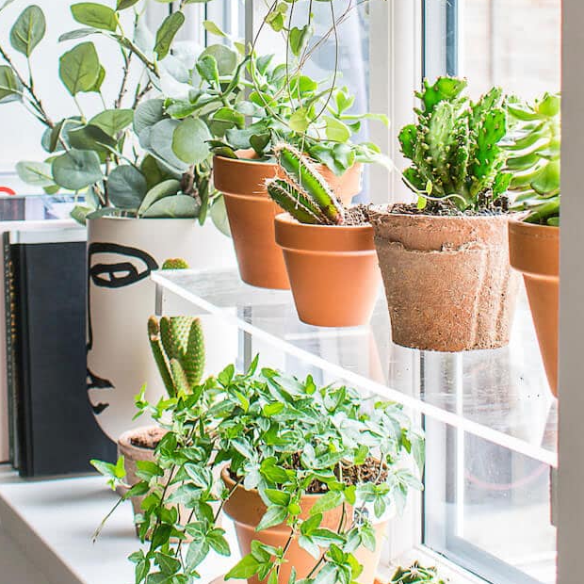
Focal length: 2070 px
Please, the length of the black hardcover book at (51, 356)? Somewhere around 0.7 feet.
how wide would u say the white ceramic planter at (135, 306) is I'd say 0.4 feet.
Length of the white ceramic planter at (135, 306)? It measures roughly 0.6 feet.
